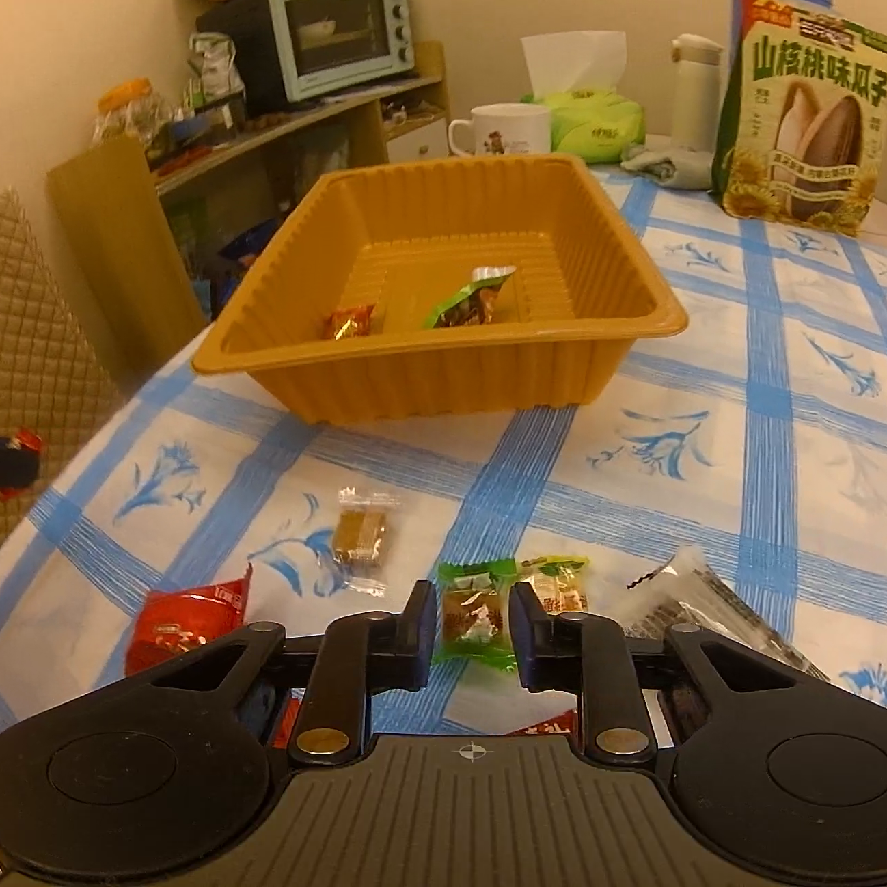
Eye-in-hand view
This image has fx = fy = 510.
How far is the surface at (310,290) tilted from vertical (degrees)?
14
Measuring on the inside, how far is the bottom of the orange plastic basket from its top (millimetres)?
65
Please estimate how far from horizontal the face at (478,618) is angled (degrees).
7
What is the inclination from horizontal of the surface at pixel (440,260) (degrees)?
1
